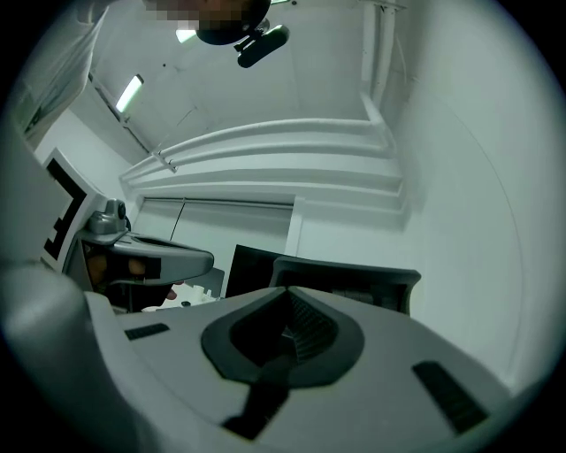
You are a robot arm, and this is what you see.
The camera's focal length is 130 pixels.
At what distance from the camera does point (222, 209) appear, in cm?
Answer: 165.9 cm
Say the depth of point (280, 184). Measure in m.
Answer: 1.341 m
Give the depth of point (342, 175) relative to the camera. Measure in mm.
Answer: 1145 mm
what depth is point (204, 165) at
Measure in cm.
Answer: 160.7 cm
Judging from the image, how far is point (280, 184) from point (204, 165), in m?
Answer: 1.175 m
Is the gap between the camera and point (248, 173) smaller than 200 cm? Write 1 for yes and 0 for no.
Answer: 1
